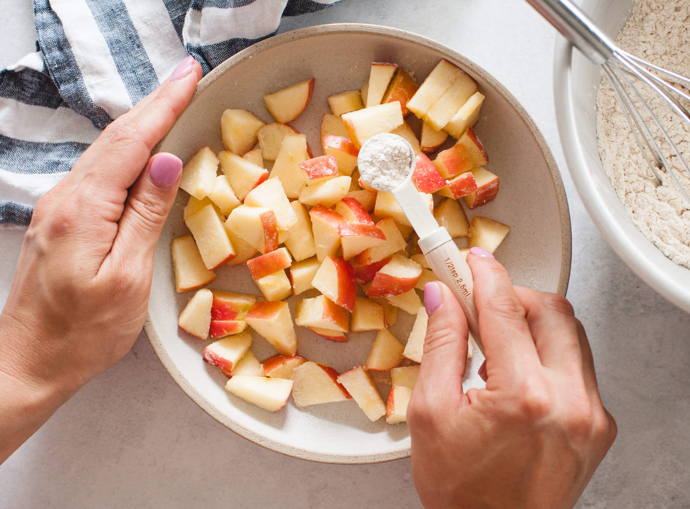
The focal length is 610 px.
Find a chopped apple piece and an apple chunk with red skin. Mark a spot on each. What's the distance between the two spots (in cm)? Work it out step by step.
Chopped apple piece: at (261, 391), depth ≈ 29.9 cm
Apple chunk with red skin: at (317, 385), depth ≈ 30.6 cm
Gap in the image plane ≈ 2.7 cm
Depth gap = 30.6 - 29.9 = 0.7 cm
Total distance = sqrt(gap in the image plane^2 + depth gap^2) = sqrt(2.7^2 + 0.7^2) = 2.8 cm
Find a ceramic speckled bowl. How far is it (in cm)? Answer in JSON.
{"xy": [332, 76], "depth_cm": 31.4}
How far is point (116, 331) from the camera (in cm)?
28.1
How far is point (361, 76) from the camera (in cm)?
31.5
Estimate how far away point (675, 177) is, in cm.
27.1
